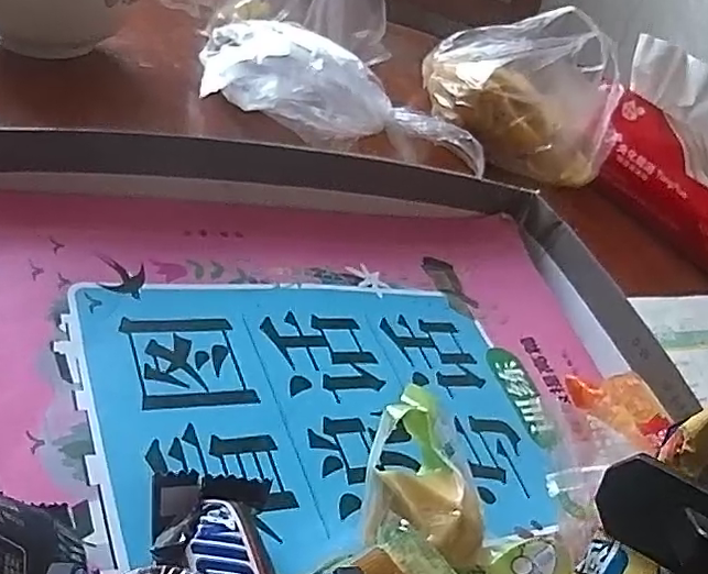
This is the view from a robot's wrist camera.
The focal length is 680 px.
Input: Which of pixel (111,33) and pixel (146,525) is at the greater distance from the camera?
Output: pixel (111,33)
Input: Which of pixel (102,363) and pixel (500,105) is at the greater distance from the camera?
Output: pixel (500,105)
Input: Which of pixel (191,326) and pixel (337,114) is at the greater distance from the camera?
Output: pixel (337,114)
Input: What's the camera's distance to pixel (265,57) in centimetres? Round it. Leave out the unit.
Output: 36
Input: Estimate, in the real 3D scene, the distance from pixel (146,525) to pixel (500,105). Use centimetres. Round it. Leave out the unit.
Output: 39
Input: Estimate the real-world distance between pixel (111,33) and pixel (191,326). Use centimetres. Round it. Leave out the unit.
Output: 25
